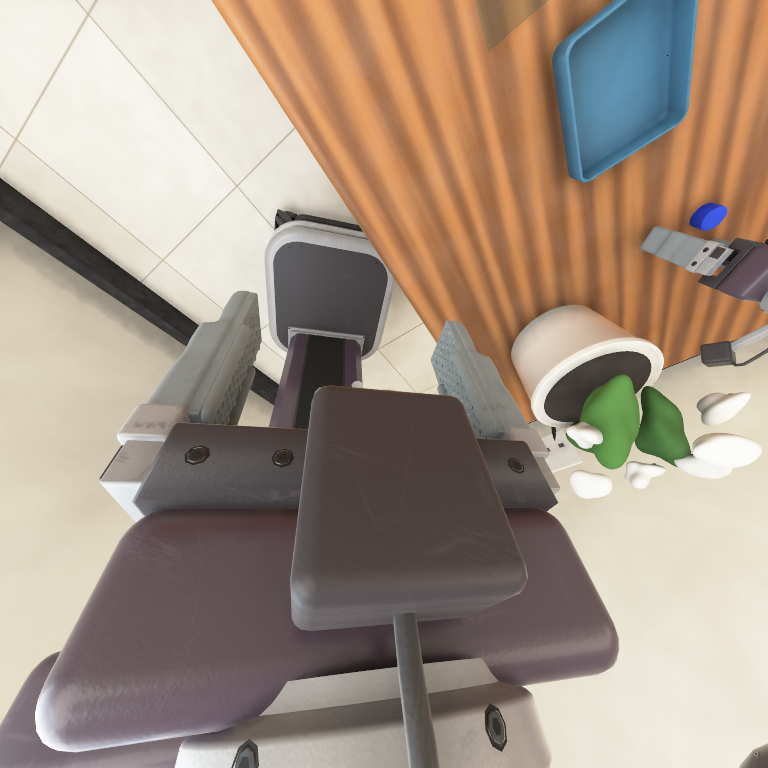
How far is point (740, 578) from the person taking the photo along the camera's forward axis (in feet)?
3.531

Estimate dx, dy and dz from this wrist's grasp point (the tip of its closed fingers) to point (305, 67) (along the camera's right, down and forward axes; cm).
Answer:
(-5.5, -25.5, 10.4)

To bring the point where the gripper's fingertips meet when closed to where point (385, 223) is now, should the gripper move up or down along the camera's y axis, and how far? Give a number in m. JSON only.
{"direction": "up", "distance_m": 0.167}

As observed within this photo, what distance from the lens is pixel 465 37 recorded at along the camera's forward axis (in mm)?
254

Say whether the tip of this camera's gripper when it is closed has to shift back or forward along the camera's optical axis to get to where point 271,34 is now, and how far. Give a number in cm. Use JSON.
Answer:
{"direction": "forward", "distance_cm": 8.9}

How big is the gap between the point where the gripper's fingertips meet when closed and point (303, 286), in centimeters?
83.1

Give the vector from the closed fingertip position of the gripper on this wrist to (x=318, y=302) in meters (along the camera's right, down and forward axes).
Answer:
(-0.198, -0.238, 0.789)

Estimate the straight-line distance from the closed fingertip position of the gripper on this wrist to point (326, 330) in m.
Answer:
0.899

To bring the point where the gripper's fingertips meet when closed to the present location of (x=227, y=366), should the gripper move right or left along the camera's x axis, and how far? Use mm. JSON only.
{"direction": "left", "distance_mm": 37}

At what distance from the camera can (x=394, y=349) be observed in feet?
4.633

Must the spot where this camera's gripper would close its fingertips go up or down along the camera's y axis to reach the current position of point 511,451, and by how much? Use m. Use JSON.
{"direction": "down", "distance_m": 0.048}

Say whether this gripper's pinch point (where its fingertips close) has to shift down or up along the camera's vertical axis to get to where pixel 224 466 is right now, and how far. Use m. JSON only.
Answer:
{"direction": "down", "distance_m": 0.047}

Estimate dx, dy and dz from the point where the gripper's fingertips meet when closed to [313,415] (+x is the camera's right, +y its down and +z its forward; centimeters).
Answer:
(0.3, 3.4, -10.4)

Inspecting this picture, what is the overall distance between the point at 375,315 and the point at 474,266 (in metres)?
0.621

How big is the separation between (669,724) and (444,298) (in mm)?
1660

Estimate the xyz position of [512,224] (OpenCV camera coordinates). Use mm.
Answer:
(163, -202, 365)

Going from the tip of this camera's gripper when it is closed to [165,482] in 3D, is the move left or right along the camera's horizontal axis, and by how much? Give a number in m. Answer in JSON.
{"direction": "left", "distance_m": 0.028}

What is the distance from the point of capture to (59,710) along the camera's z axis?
3.6cm

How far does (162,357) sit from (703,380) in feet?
8.358

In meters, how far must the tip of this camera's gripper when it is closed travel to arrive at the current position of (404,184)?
0.263
